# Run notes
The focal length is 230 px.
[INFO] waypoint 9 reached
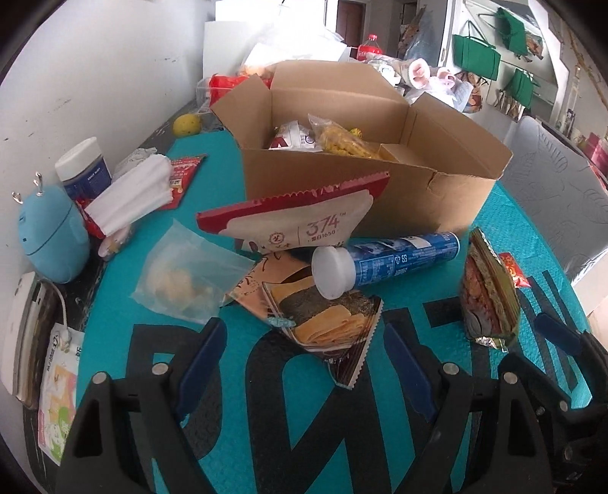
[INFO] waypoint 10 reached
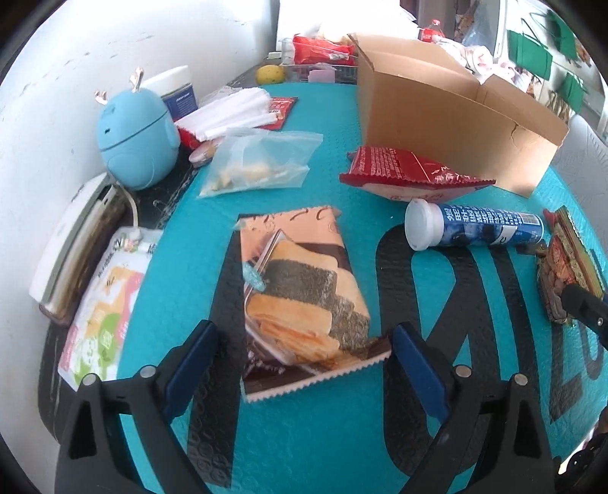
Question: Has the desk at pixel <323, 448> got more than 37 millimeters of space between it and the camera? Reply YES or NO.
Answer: YES

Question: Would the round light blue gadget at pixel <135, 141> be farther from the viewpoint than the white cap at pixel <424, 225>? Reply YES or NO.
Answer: YES

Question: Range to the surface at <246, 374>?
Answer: It's about 88 millimeters away.

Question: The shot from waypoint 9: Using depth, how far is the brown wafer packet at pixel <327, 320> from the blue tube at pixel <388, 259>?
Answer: Somewhere around 55 millimeters.

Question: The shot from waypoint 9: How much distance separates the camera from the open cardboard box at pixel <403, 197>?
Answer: Estimated at 170 millimeters.

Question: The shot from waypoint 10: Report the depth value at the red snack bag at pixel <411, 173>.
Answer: I'd say 134 millimeters.

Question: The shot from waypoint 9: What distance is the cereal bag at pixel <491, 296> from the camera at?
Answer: Roughly 114 millimeters from the viewpoint.

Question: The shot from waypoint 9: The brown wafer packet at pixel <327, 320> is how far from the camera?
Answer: Close to 139 millimeters.

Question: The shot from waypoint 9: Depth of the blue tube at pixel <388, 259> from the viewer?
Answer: Roughly 144 millimeters.

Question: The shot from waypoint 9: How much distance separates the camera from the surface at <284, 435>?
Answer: The depth is 110 millimeters.

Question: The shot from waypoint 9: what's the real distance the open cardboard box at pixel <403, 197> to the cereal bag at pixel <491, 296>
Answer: Around 102 millimeters.

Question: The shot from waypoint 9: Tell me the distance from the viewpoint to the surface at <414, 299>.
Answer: Depth: 174 millimeters.

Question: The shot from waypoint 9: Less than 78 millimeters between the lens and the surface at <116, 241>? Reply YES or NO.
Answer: NO

